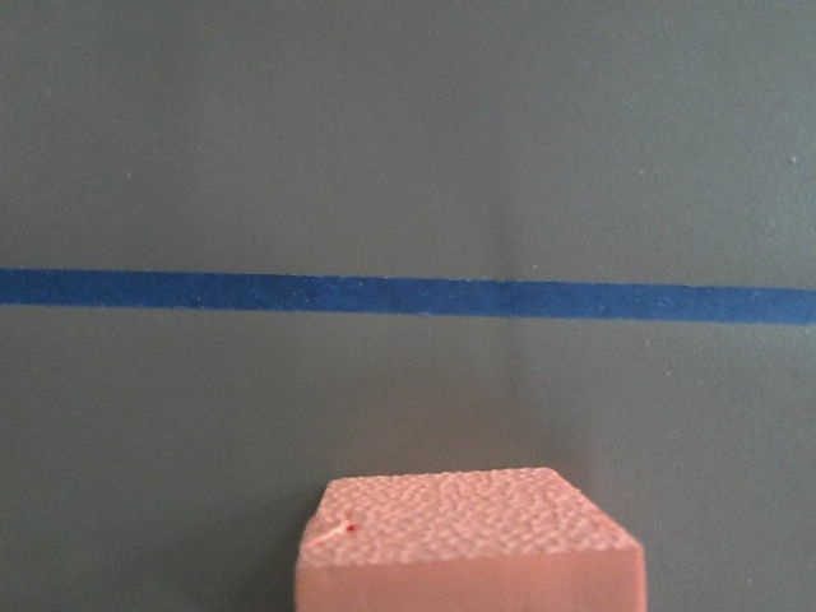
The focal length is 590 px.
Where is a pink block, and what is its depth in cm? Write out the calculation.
Position in the image: (497, 541)
Opposite edges: (302, 539), (634, 539)
Apparent span = 634 − 302 = 332 px
True span ≈ 6.1 cm
Distance = focal length × true span / apparent span = 590 × 6.1 / 332 = 10.8 cm
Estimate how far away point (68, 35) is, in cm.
16.2
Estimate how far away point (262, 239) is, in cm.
16.1
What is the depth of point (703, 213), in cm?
16.4
